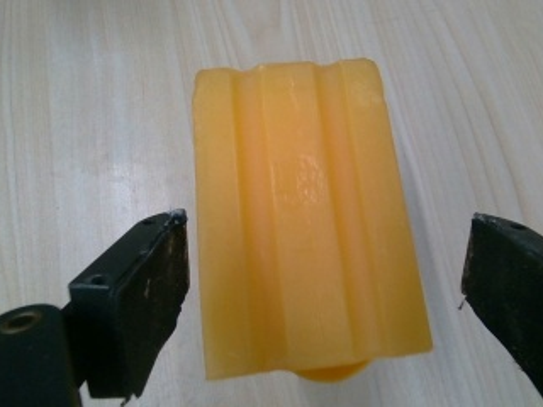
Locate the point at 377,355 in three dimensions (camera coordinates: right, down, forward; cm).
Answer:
(3.3, 4.7, 11.2)

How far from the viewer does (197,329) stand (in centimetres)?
19.7

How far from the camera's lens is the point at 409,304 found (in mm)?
114

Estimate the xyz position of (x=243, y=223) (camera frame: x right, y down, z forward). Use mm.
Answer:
(-9, 6, 122)

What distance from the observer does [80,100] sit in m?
0.236

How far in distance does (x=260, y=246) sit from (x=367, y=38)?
187 millimetres

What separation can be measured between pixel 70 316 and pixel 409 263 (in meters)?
0.095

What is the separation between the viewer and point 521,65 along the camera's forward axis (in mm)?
234

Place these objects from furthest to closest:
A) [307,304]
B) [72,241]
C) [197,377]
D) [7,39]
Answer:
[7,39]
[72,241]
[197,377]
[307,304]

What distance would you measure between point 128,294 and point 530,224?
225 millimetres

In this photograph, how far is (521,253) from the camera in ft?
0.237

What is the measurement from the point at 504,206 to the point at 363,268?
143mm

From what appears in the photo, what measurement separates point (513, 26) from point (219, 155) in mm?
240

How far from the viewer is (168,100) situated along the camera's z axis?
0.234 metres

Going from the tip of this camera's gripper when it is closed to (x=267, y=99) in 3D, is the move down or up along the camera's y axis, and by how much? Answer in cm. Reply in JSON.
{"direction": "up", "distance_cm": 4.4}

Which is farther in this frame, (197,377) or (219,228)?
(197,377)

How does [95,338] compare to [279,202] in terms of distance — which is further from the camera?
[279,202]

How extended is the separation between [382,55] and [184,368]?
22.3cm

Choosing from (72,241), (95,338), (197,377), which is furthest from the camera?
(72,241)

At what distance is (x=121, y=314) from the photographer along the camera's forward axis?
0.214 ft

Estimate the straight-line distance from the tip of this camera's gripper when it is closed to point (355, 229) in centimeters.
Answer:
1.6

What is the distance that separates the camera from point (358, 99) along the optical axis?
0.133 m

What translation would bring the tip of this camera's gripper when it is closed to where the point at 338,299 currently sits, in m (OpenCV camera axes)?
(0.007, 0.023, 0.003)

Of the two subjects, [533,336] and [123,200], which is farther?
[123,200]

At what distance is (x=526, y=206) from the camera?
0.209 m

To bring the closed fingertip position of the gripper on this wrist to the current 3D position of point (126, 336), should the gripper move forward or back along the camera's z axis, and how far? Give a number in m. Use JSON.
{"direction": "back", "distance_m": 0.045}

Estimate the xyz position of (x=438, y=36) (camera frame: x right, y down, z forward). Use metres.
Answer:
(0.113, -0.113, 0.241)
